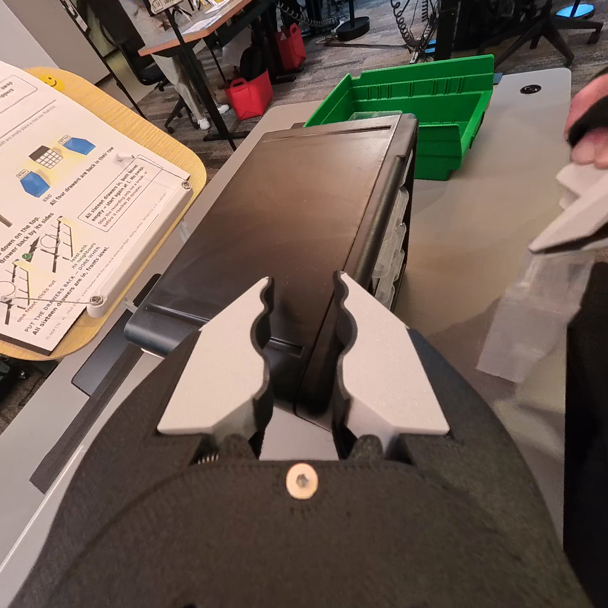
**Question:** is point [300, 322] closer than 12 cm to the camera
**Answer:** No.

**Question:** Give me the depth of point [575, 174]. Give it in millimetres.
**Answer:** 180 mm.

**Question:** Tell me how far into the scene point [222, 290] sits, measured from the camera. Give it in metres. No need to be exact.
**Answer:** 0.17 m.

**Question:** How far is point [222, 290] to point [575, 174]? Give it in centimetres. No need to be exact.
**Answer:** 26 cm.

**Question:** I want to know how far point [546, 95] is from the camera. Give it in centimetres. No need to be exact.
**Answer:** 50 cm.

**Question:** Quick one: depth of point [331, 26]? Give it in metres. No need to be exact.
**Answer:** 3.19 m.

